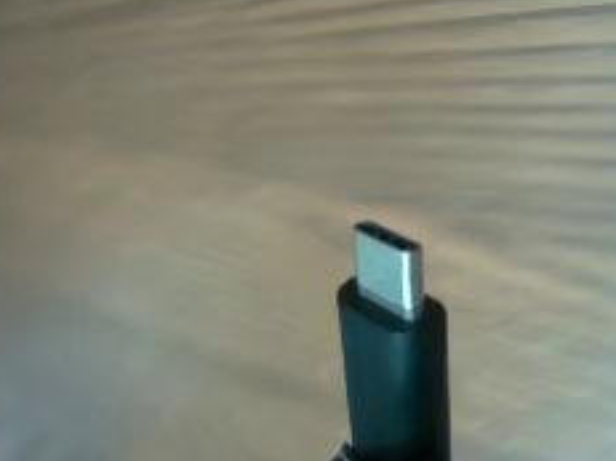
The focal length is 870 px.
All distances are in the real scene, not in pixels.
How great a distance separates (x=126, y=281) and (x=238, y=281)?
64mm

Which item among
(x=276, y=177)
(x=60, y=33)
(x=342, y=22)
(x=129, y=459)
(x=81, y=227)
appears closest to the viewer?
(x=342, y=22)

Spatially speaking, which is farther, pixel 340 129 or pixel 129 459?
pixel 129 459

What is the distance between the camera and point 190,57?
292mm

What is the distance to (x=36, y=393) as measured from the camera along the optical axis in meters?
0.436

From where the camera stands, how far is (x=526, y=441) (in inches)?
10.07

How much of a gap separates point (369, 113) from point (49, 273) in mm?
196

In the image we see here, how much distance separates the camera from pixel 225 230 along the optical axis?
1.016 feet

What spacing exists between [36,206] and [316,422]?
156 mm

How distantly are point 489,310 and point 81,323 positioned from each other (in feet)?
0.676

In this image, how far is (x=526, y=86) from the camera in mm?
217

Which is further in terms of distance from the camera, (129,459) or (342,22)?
(129,459)

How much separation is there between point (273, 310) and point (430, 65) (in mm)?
113

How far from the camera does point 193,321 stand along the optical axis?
33.9cm

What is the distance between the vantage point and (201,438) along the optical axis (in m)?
0.362

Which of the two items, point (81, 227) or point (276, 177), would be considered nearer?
point (276, 177)

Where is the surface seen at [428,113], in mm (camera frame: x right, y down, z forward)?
(34, -33, 239)

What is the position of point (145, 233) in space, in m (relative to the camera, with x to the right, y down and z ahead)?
(-0.060, 0.001, 0.339)

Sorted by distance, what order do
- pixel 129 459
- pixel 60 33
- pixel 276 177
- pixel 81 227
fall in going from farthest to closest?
pixel 129 459 → pixel 81 227 → pixel 60 33 → pixel 276 177

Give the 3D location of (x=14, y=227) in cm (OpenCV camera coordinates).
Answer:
(-12.6, -0.2, 39.9)

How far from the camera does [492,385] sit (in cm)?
25.7

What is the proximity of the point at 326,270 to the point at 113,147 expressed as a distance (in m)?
0.103

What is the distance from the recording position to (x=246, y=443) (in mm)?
343
